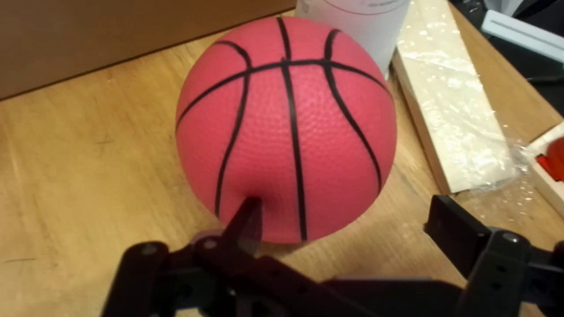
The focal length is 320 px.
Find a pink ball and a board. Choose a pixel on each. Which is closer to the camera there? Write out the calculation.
Pink ball: at (282, 131), depth ≈ 13.4 cm
Board: at (449, 106), depth ≈ 23.2 cm
Compare the depths: 13.4 < 23.2
Closer: pink ball
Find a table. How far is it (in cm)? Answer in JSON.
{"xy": [88, 171], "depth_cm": 22.6}
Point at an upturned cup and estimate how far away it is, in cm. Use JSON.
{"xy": [366, 30], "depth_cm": 19.1}
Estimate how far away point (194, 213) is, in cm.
21.9
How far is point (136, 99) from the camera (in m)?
0.245
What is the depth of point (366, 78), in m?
0.145
